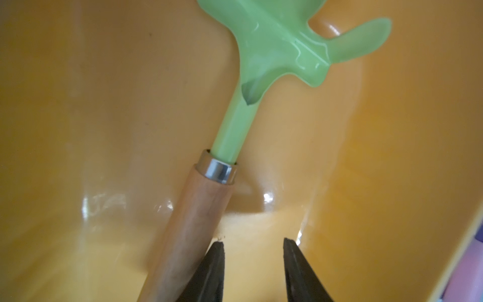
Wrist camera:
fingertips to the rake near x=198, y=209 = 4 centimeters.
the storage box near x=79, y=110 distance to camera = 7 centimeters.
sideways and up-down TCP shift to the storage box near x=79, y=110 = 7 centimeters to the left / 7 centimeters up.
